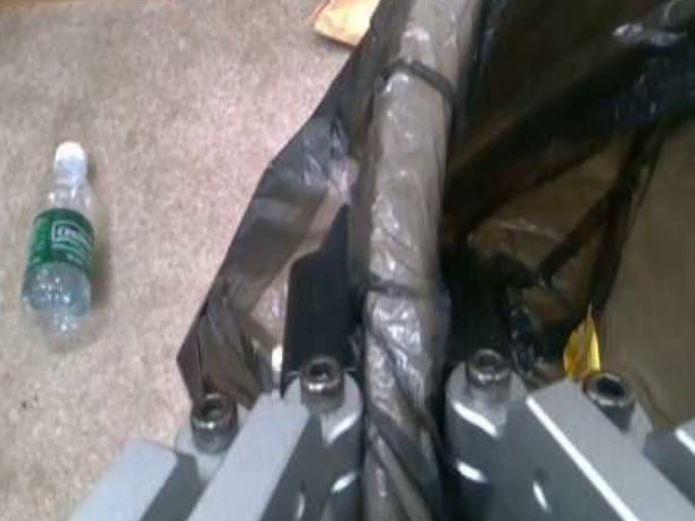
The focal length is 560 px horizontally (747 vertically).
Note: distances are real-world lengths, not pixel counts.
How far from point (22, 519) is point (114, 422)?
3.29 inches

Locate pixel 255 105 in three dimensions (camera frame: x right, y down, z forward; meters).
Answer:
(-0.108, -0.139, 0.661)

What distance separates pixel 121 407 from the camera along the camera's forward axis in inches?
18.83

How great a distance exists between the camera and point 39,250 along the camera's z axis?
0.49 m

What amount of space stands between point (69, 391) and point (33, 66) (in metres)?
0.38

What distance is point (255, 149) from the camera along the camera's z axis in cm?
62.4

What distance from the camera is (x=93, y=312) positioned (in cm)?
52.3

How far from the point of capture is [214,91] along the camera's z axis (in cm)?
67.2

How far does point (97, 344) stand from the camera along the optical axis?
50.6 centimetres

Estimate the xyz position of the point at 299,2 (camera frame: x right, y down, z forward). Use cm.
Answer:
(-6.4, -26.7, 76.1)

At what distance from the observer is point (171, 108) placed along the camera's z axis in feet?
2.16

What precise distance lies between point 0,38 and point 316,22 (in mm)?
420

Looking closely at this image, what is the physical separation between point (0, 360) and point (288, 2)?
0.48 metres

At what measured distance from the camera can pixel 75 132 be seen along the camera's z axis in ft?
2.09

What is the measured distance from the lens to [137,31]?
728mm

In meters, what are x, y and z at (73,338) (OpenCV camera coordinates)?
(-0.250, 0.053, 0.509)
